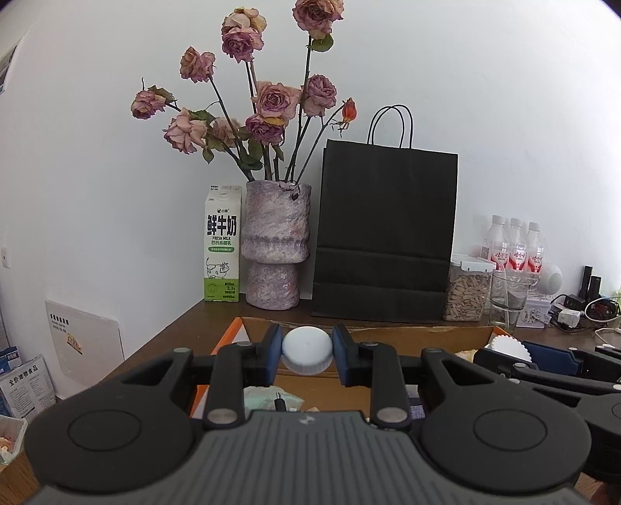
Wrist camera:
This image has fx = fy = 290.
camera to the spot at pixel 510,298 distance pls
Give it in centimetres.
46.9 centimeters
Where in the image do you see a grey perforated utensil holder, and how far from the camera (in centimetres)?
Not in frame
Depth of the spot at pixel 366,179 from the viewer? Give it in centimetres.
50.5 centimeters
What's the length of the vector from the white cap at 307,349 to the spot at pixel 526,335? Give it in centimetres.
55.2 centimeters
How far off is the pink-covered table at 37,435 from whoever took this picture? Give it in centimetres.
Not in this picture
